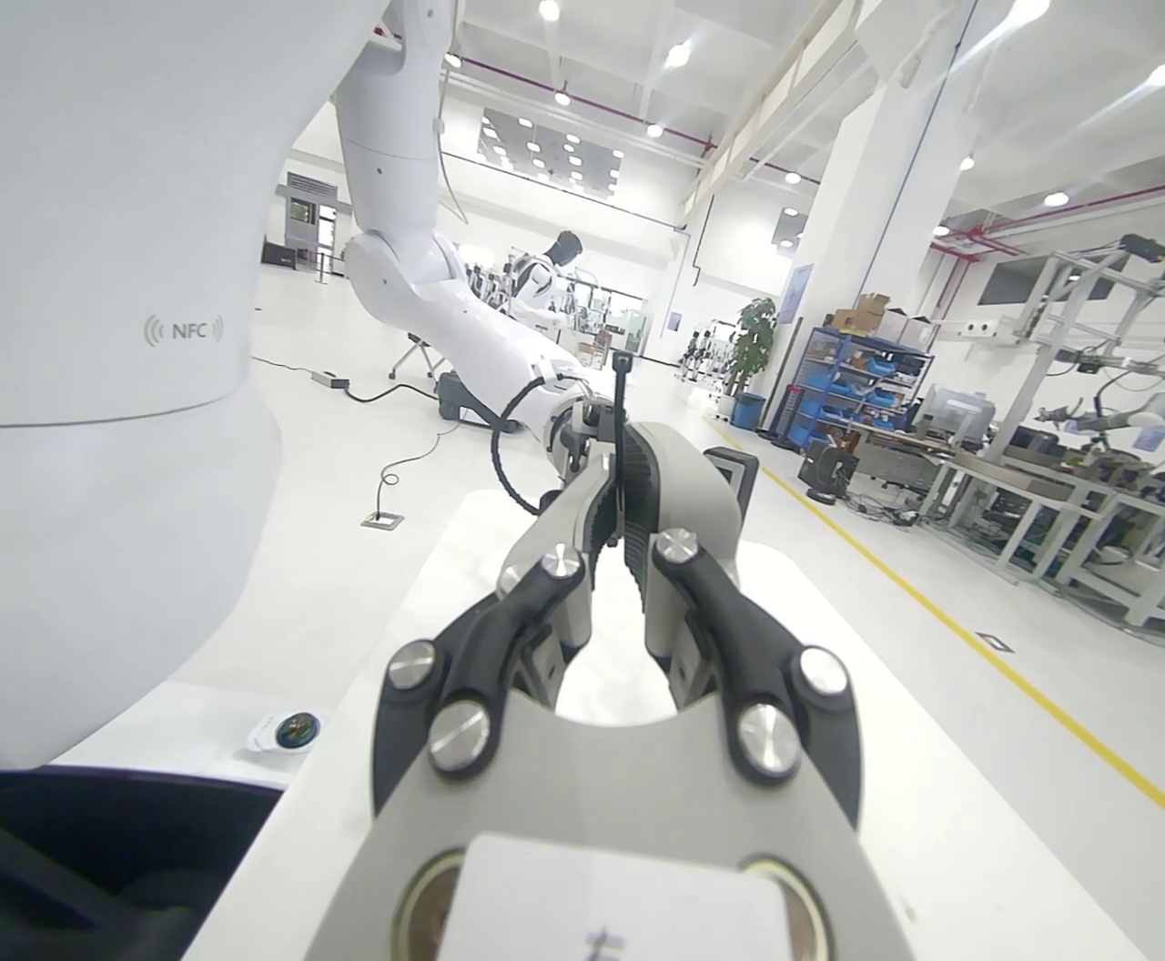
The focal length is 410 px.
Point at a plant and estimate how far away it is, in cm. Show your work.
Position in the image: (754, 331)
Edges: (745, 386), (762, 297)
Size in the image = √((762 − 745)² + (386 − 297)²) = 91 px
Real size ≈ 120.4 cm
Distance = focal length × real size ÷ size in the image = 410 × 120.4 ÷ 91 = 542.5 cm
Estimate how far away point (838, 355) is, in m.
4.345
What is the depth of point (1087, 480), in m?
2.973
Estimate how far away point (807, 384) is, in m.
4.682
